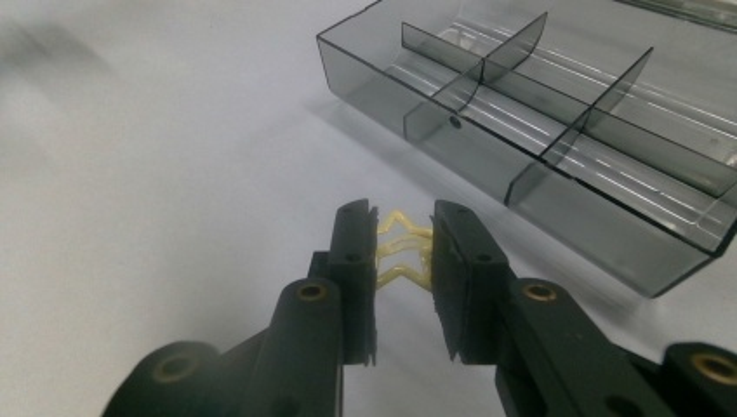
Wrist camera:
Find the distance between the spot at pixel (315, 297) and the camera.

Approximately 6.8 cm

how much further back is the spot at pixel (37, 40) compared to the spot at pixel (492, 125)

Approximately 11.7 cm

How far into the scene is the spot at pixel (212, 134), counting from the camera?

Approximately 22.2 cm

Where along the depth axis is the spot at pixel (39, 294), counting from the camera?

Approximately 17.1 cm

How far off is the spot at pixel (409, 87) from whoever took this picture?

Approximately 16.0 cm

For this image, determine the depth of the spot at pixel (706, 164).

Approximately 14.7 cm

